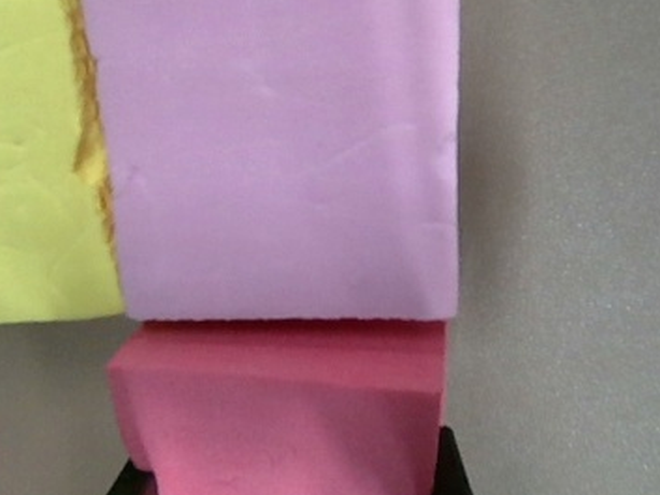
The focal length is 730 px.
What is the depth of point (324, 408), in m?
0.123
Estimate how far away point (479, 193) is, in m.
0.177
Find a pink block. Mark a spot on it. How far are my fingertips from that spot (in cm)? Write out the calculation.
Where the fingertips would meet: pixel (299, 460), depth ~ 16.4 cm
Pink block: pixel (286, 436), depth ~ 12.6 cm
Forward = object depth - fingertip depth = 12.6 - 16.4 = -3.8 cm
Right of the fingertips ~ 0.0 cm
Down from the fingertips ~ -1.8 cm
Straight-line distance = sqrt(forward**2 + right**2 + down**2) = sqrt((-3.8)**2 + 0.0**2 + (-1.8)**2) = 4.2 cm
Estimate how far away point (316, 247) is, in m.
0.120
